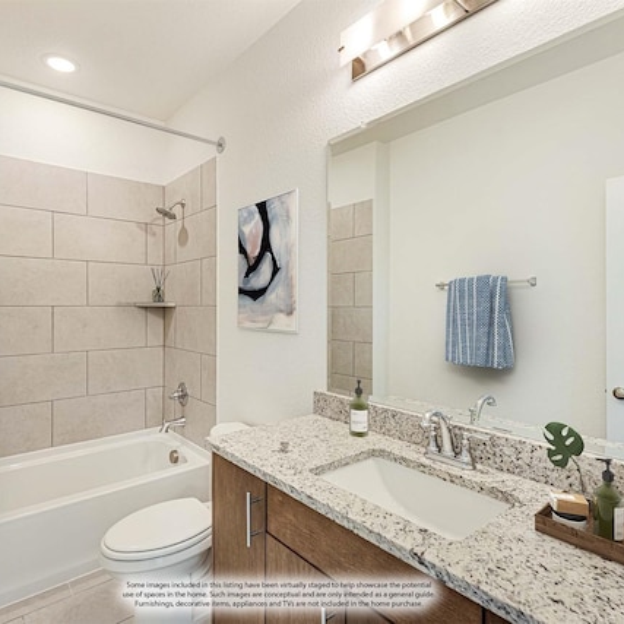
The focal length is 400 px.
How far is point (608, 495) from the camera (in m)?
0.75
